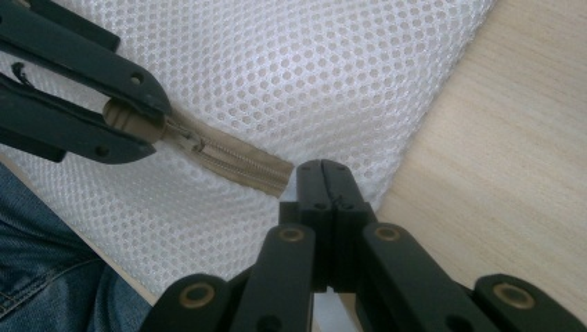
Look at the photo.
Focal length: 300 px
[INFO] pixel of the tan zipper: (x=230, y=162)
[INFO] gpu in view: no
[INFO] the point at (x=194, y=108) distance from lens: 12.2 cm
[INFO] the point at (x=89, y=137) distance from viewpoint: 7.1 cm
